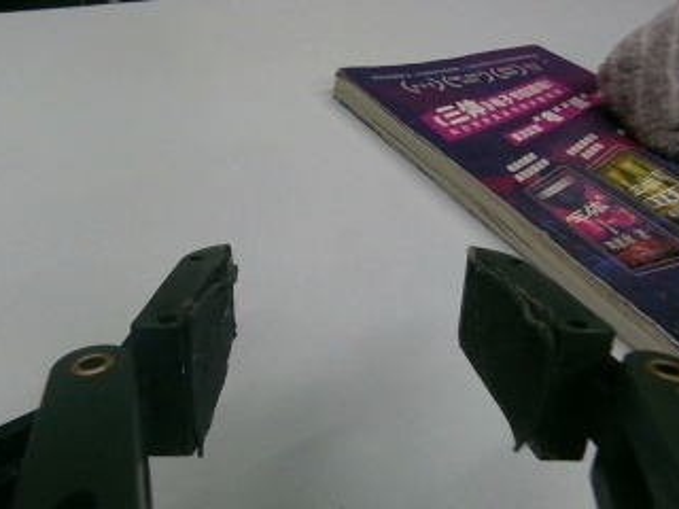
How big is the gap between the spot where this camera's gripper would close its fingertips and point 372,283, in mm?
60

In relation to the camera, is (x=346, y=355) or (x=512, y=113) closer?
(x=346, y=355)

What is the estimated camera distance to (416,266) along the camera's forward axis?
18.2 cm

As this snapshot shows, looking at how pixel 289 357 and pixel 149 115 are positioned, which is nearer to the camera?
pixel 289 357

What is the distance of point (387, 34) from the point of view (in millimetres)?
345

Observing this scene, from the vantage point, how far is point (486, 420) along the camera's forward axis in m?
0.141

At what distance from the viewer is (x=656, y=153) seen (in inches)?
9.90

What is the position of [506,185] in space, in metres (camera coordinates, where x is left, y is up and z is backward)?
(-0.072, 0.030, -0.208)

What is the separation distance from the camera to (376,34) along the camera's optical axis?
0.343m

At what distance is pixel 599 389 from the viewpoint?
0.237 ft

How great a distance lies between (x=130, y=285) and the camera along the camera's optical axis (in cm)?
15.5

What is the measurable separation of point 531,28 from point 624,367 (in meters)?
0.407

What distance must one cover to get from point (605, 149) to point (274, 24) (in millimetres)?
236

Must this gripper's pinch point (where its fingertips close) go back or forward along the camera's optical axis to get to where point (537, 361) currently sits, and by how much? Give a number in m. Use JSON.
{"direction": "back", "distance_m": 0.037}

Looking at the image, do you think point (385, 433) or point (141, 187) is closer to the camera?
point (385, 433)

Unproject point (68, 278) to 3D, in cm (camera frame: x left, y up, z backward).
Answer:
(9.5, -0.9, -15.3)

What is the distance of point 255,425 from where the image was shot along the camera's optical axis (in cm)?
12.9

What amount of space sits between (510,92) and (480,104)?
3.1 cm

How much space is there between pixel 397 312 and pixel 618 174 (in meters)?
0.145

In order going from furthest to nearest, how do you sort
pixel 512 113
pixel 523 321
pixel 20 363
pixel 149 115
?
pixel 512 113 > pixel 149 115 > pixel 20 363 > pixel 523 321

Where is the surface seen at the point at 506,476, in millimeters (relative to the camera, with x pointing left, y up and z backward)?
(-46, -61, -130)

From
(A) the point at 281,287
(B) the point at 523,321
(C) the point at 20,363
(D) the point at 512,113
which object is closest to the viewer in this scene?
(B) the point at 523,321

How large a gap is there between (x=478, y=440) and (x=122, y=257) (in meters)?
0.134

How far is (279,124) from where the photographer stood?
0.790ft

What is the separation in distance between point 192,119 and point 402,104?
10.9 centimetres

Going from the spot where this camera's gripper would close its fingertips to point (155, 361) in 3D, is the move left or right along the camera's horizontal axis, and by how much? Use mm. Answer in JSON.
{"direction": "left", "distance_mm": 29}

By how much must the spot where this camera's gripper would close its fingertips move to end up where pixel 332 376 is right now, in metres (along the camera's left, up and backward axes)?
(0.004, -0.031, -0.030)
